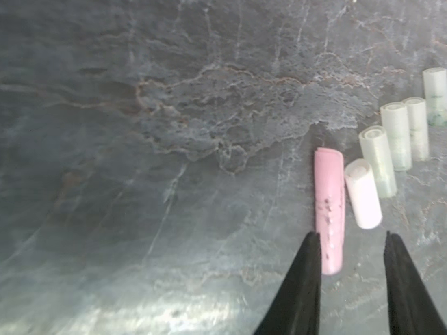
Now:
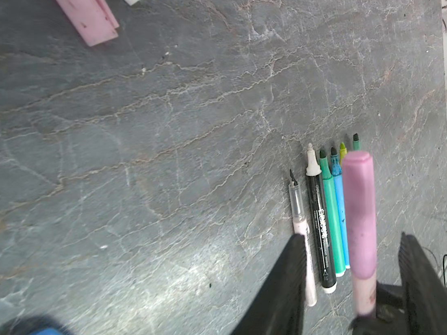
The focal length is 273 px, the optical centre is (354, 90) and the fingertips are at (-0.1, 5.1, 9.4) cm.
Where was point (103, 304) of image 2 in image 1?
out of view
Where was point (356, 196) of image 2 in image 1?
out of view
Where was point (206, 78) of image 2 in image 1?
[374, 290]
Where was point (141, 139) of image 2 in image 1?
out of view
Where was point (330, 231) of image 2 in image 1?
out of view
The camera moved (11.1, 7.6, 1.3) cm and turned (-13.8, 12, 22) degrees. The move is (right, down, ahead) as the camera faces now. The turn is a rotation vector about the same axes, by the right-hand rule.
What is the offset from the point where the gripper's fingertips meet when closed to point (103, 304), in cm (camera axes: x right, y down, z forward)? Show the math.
In image 1: out of view, so can't triangulate
Estimated depth ≈ 14.1 cm
Right of the camera ≈ -13.1 cm
Down from the camera ≈ 10.4 cm
Offset = (right, down, depth) − fingertips = (-13.1, 10.4, 14.1) − (-0.1, 5.1, 9.4) = (-13.0, 5.3, 4.7) cm
Would the fingertips close on that exact spot? no
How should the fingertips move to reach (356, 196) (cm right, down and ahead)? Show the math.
In image 1: out of view, so can't triangulate
Estimated depth ≈ 10.4 cm
Right of the camera ≈ 0.1 cm
Down from the camera ≈ 3.8 cm
Offset = (right, down, depth) − fingertips = (0.1, 3.8, 10.4) − (-0.1, 5.1, 9.4) = (0.2, -1.3, 1.0) cm
Would the fingertips close on that exact spot? maybe
